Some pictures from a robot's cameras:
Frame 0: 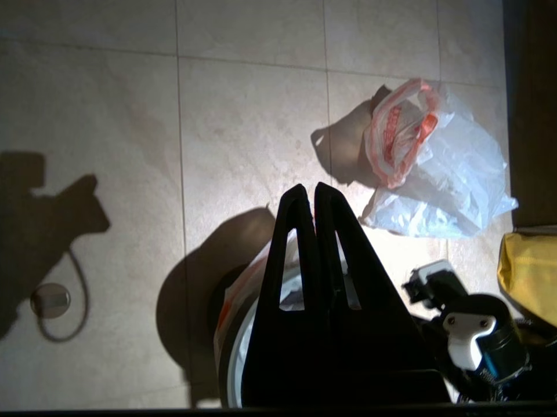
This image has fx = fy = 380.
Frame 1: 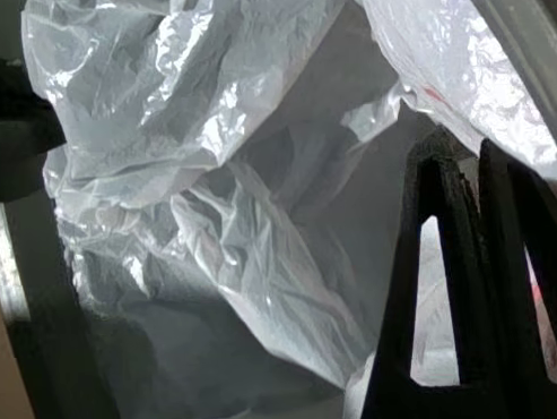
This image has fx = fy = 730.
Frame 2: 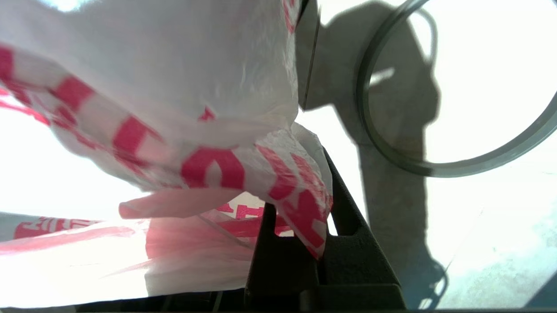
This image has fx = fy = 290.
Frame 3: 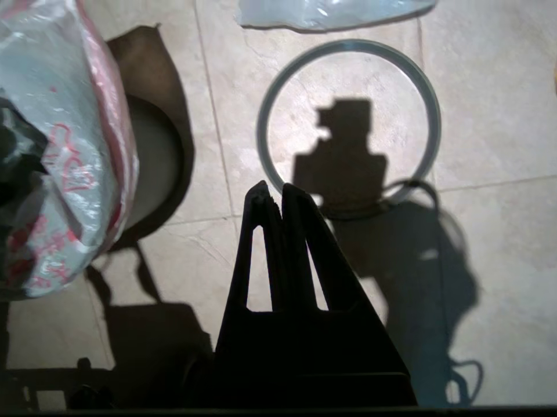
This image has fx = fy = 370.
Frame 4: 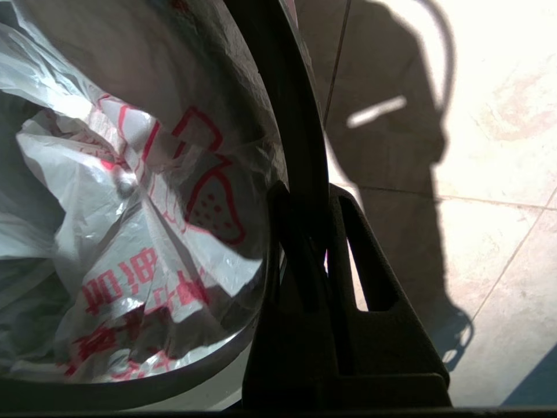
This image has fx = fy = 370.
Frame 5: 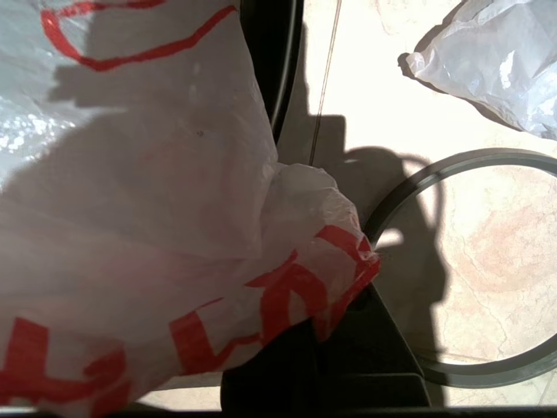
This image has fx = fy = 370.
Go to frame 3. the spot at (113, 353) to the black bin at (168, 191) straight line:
357 millimeters
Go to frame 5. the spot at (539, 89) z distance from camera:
259 millimeters
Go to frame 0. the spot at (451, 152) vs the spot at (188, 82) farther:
the spot at (188, 82)
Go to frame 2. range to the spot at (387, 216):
473 millimeters
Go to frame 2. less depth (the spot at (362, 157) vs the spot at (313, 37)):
the spot at (313, 37)
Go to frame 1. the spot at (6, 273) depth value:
325 millimeters
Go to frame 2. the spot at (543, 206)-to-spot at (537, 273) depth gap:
69 millimeters
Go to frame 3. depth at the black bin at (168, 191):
580 millimeters
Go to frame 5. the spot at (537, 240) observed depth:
371 millimeters
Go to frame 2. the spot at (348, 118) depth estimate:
395 millimeters
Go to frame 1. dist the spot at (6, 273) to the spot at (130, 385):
68 millimeters
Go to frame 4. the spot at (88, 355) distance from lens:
191 millimeters
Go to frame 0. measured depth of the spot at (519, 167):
973 millimeters
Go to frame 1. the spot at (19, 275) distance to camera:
325 millimeters
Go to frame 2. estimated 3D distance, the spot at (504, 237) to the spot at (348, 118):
339 millimeters
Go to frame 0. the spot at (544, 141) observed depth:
1005 millimeters
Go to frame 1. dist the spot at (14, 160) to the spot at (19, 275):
51 millimeters
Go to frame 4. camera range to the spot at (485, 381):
709 millimeters
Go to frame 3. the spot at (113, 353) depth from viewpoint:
696 millimeters
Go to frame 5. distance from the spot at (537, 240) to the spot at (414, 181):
137 millimeters
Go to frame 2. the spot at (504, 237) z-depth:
468 millimeters
